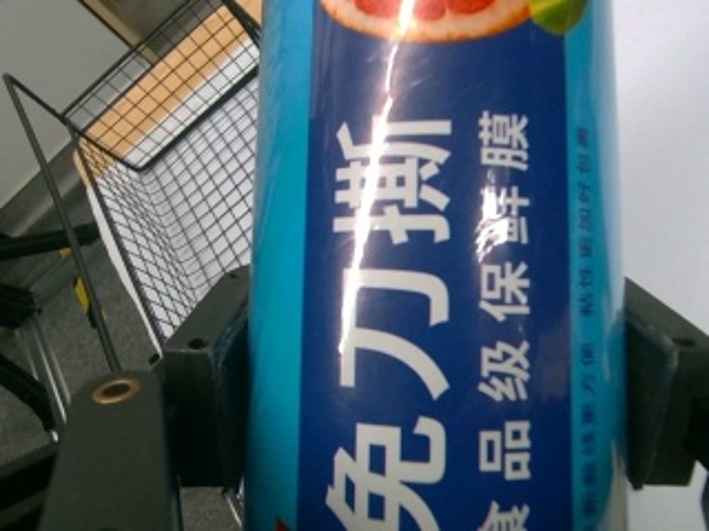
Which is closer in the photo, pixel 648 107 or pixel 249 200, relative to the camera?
pixel 648 107

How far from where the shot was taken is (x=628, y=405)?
7.7 centimetres

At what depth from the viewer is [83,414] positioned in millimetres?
63

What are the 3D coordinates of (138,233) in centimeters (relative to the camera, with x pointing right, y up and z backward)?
(-13.9, 2.1, -31.4)

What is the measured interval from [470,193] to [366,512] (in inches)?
1.67

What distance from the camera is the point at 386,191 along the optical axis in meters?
0.062

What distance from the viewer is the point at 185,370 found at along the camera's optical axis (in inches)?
2.79

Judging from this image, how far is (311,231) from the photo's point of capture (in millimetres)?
66

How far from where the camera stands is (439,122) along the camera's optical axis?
0.062m

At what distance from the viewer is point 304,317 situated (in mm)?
65

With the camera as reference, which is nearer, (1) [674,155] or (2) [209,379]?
(2) [209,379]

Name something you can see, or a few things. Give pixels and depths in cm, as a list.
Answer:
- box [430, 275]: 6.0 cm

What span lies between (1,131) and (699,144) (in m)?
1.499

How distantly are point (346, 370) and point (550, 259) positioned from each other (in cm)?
3.0

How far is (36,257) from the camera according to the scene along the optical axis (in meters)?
1.558

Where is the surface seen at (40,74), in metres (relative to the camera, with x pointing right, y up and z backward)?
(-0.776, 0.475, -1.205)
